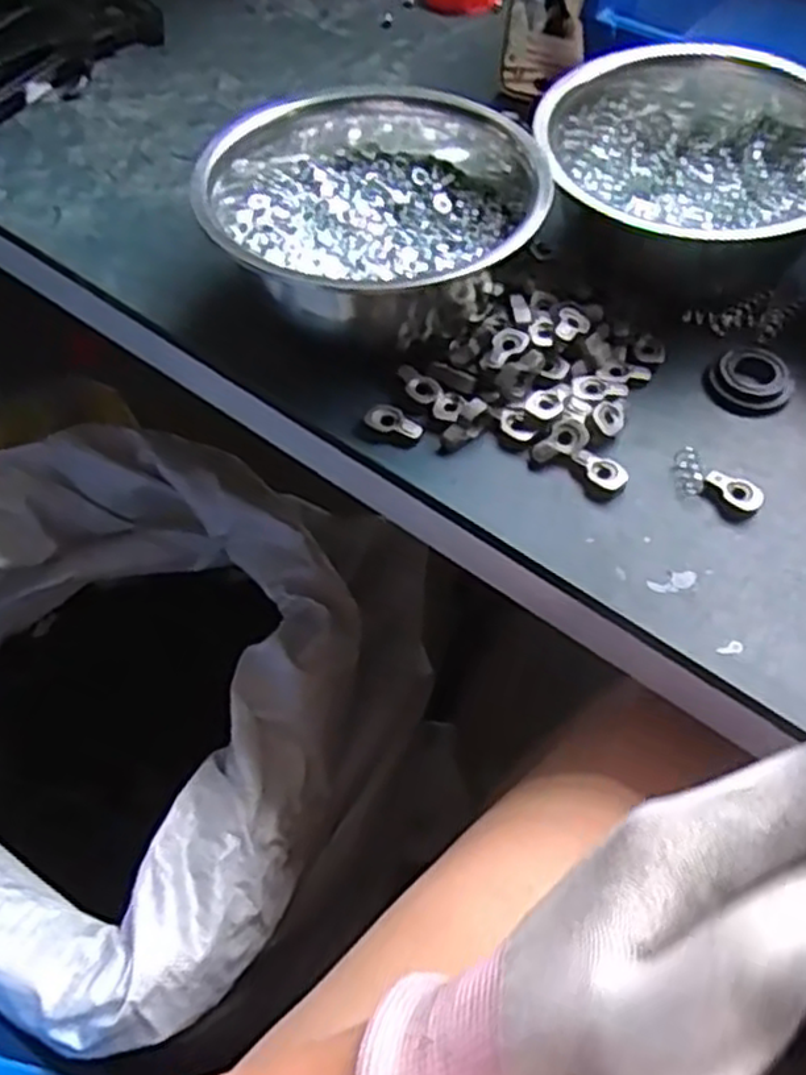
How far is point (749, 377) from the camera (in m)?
0.480
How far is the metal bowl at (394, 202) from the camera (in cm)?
50.0
